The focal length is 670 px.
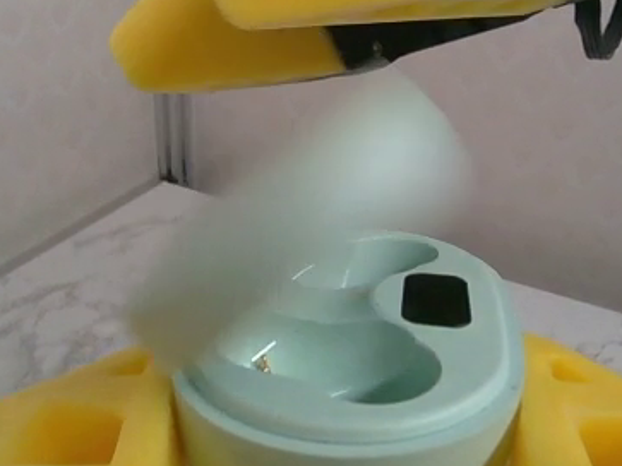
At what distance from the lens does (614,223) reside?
69.3cm

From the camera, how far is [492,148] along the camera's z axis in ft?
2.354

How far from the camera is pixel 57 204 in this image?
76.5 cm

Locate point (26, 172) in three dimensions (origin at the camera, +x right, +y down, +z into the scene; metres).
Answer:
(-0.297, -0.065, 0.708)

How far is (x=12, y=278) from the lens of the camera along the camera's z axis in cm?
66.7

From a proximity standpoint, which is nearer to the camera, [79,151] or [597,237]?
[597,237]

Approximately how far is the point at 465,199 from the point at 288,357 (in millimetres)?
704

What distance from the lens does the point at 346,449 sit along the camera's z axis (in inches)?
2.27

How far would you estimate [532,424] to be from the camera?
0.221ft

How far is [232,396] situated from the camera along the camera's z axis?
0.202 ft

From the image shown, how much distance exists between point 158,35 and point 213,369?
0.107 meters

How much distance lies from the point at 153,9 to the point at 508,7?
0.265 ft

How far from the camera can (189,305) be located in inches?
2.74

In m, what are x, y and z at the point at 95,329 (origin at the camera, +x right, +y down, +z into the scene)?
(-0.189, 0.084, 0.606)

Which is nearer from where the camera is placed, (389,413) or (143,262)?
(389,413)

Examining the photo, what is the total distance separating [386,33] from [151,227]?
61.8 centimetres

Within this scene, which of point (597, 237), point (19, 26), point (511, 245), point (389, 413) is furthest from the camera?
point (511, 245)
